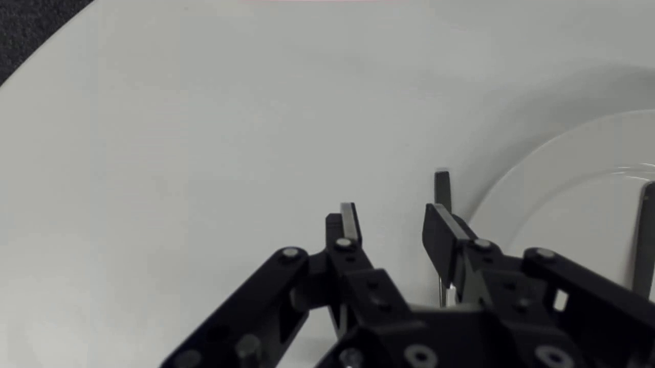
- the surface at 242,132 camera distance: 9.9 inches
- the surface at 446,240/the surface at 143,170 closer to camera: the surface at 446,240
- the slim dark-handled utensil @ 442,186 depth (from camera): 10.2 inches
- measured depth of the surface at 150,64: 9.5 inches
